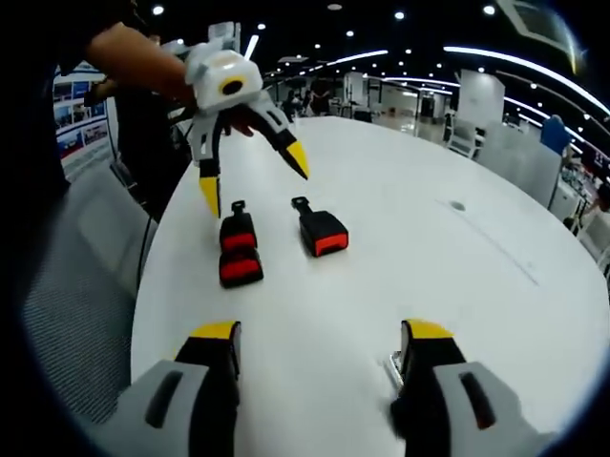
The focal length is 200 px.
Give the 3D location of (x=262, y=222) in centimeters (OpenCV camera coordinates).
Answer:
(-7.0, -0.9, 32.2)

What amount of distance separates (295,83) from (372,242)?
6.571m

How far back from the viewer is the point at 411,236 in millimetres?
275

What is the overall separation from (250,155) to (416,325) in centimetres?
71.3

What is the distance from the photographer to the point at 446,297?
18.3 cm

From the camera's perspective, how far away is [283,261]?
25.1 centimetres

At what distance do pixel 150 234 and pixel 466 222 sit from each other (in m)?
0.632

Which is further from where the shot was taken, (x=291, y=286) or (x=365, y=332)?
(x=291, y=286)

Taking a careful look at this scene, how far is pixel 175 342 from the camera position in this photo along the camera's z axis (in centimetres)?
15.8

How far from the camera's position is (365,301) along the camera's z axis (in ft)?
0.644

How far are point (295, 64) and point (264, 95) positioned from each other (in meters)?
6.830

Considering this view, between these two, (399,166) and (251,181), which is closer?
(251,181)

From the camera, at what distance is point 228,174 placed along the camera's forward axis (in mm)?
528

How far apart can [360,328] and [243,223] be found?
20.0 cm

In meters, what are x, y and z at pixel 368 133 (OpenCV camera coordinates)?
(0.332, -0.515, 0.957)

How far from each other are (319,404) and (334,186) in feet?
1.258

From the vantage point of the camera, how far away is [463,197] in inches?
14.85

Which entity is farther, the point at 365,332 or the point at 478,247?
the point at 478,247

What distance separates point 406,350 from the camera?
3.05 inches

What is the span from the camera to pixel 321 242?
0.783ft

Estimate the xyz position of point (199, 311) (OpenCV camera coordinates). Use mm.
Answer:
(-120, 93, 192)

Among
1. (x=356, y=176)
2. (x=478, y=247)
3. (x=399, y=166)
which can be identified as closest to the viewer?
(x=478, y=247)

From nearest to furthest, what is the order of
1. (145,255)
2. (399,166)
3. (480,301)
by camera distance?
1. (480,301)
2. (145,255)
3. (399,166)
